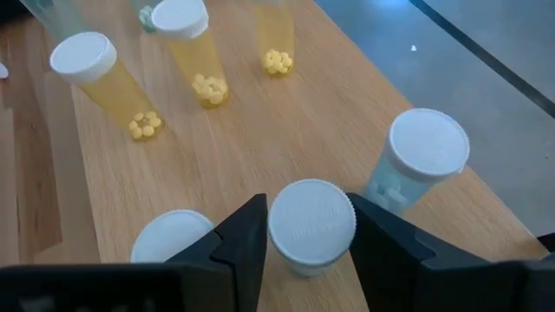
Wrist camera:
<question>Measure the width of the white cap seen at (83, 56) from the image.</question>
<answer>Approximately 2.6 cm.</answer>
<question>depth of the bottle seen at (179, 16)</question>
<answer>The depth is 13.3 cm.</answer>
